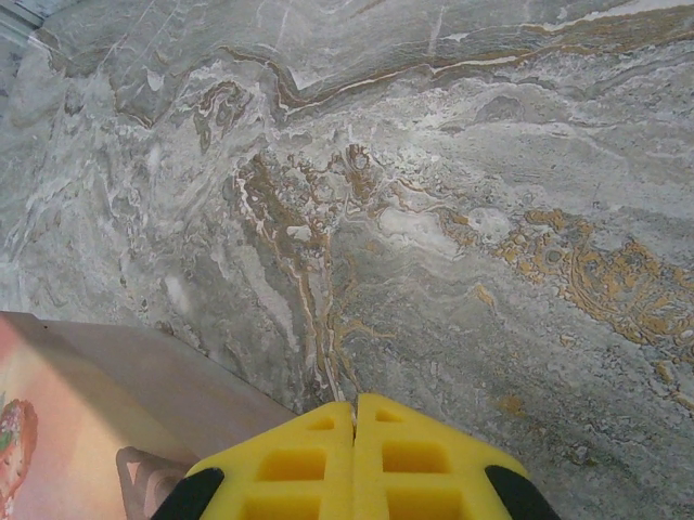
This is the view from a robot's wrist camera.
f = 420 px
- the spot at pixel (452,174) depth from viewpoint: 0.17 m
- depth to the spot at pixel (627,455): 0.12 m
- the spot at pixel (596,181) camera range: 0.14 m
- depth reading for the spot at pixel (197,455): 0.11 m
